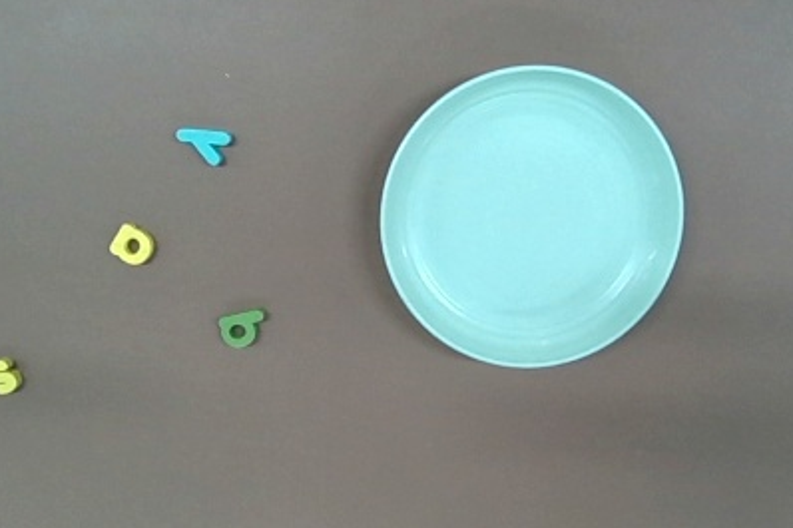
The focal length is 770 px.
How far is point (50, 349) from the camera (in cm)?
55.3
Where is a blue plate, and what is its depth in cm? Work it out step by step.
Position in the image: (534, 190)
Opposite edges: (381, 217), (682, 217)
Size in the image = 682 - 381 = 301 px
Physical size ≈ 19.7 cm
Depth = focal length × physical size / size in the image = 770 × 19.7 / 301 = 50.4 cm
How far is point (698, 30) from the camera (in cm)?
49.8
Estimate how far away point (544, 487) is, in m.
0.581
